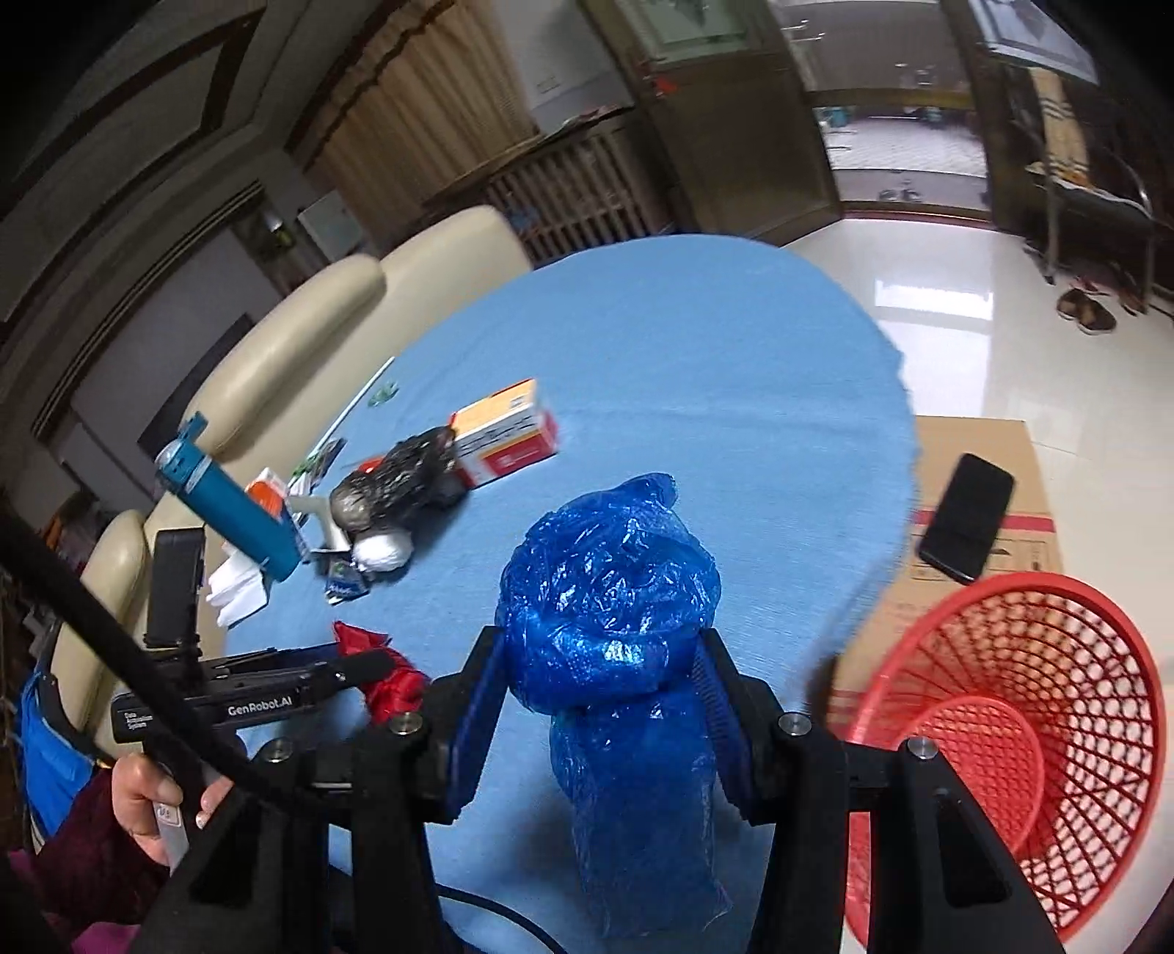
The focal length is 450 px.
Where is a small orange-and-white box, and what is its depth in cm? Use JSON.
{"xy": [507, 432], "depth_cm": 32.9}
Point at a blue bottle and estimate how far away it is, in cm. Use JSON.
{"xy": [250, 541], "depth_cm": 40.9}
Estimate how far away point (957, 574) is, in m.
0.303
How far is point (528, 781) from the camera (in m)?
0.196
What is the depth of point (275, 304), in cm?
328.8
